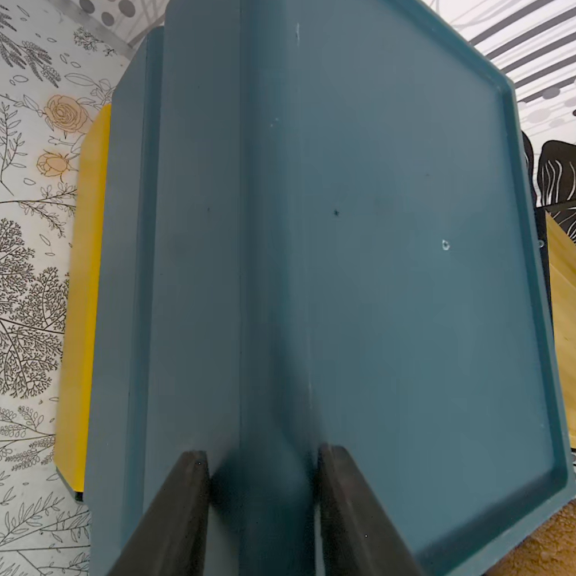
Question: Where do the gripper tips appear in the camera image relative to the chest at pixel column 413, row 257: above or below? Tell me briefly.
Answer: The gripper tips appear below the chest at pixel column 413, row 257 in the camera image.

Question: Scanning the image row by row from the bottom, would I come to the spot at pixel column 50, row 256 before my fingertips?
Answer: No.

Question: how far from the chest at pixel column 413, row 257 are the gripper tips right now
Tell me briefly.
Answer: Right now, the chest at pixel column 413, row 257 is 0.093 meters from the gripper tips.

